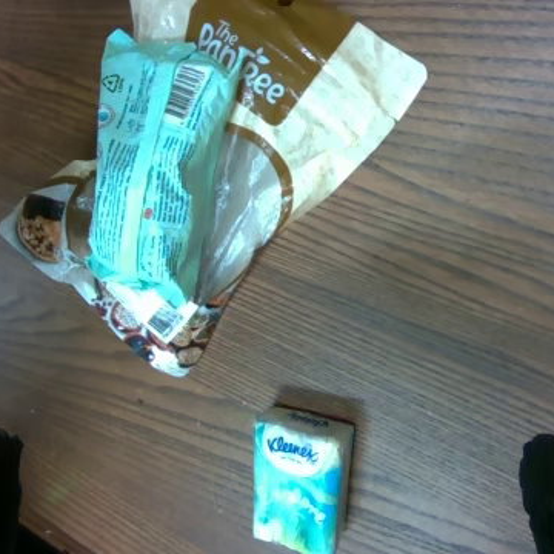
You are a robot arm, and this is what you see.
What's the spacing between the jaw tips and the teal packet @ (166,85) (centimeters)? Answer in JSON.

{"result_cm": 19.1}

